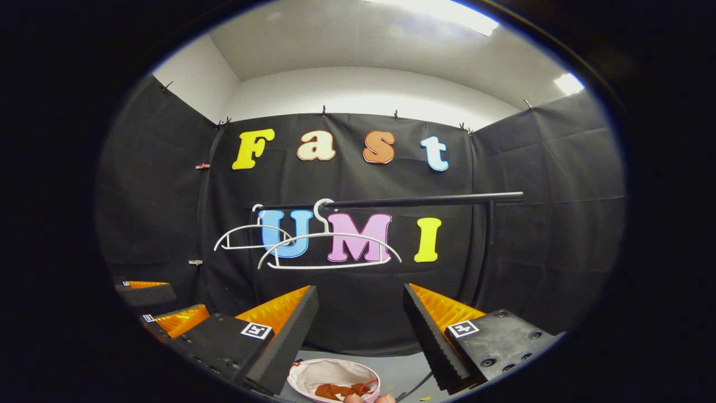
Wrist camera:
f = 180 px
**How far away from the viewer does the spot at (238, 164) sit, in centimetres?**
It's roughly 92.3cm from the lens.

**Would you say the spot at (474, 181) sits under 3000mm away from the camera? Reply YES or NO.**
YES

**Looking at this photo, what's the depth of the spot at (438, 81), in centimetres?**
I'd say 131.2cm.

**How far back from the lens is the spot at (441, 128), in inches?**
Somewhere near 45.2in.

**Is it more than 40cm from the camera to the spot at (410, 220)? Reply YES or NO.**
YES

